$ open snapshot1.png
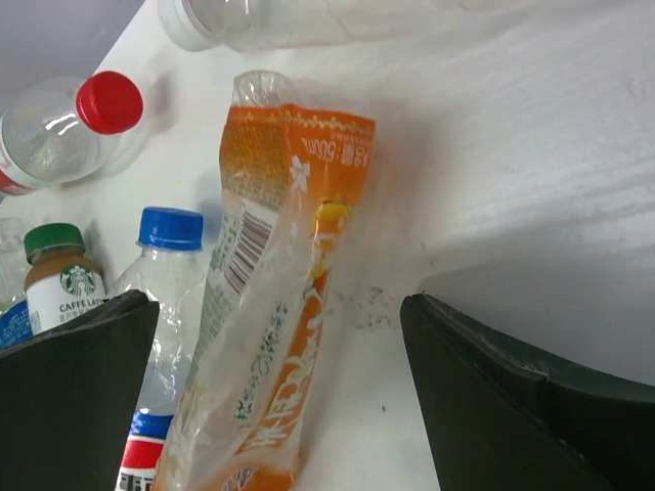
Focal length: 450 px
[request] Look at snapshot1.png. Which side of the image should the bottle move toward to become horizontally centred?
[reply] right
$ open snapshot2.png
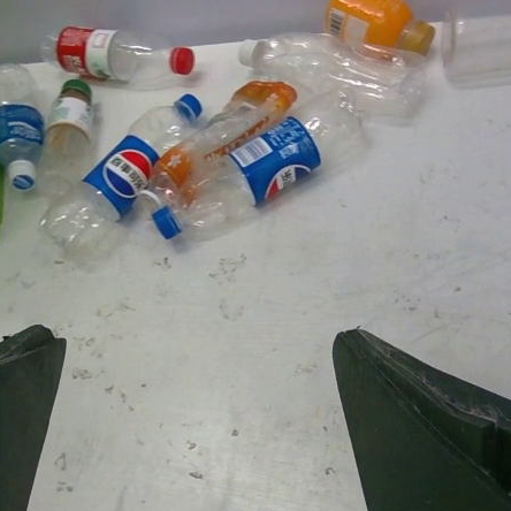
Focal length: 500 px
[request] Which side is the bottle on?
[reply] left
